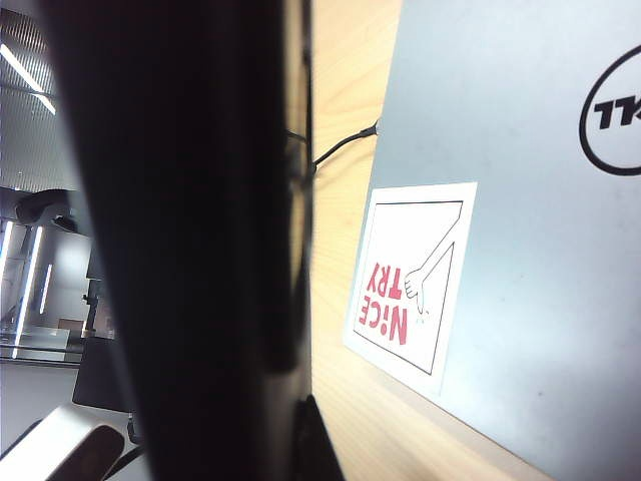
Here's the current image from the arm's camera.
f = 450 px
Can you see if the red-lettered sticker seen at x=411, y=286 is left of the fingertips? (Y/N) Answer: N
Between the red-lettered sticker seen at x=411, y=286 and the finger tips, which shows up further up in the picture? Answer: The red-lettered sticker seen at x=411, y=286.
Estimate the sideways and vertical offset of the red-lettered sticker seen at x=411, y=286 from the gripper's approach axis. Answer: 4.8 centimeters to the right and 5.4 centimeters down.
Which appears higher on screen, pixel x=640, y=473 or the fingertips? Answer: The fingertips.
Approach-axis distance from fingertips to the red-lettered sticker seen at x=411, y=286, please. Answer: Approximately 11.6 centimeters.
